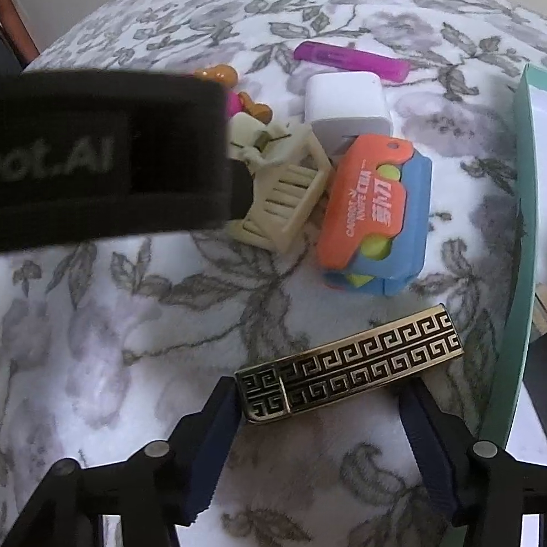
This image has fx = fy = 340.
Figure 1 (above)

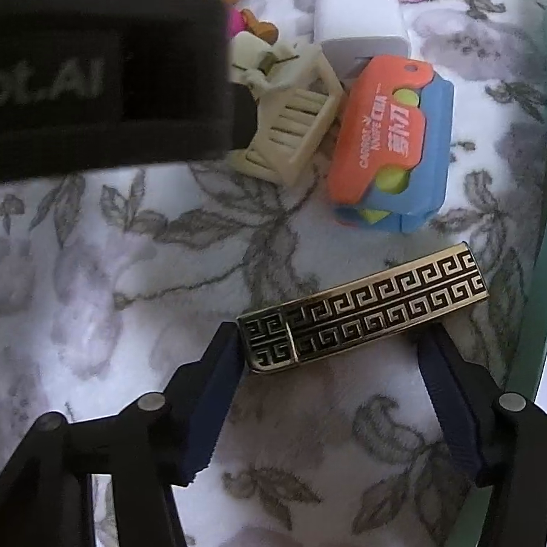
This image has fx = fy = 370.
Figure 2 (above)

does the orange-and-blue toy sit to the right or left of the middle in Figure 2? right
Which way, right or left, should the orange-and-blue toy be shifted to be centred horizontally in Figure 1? left
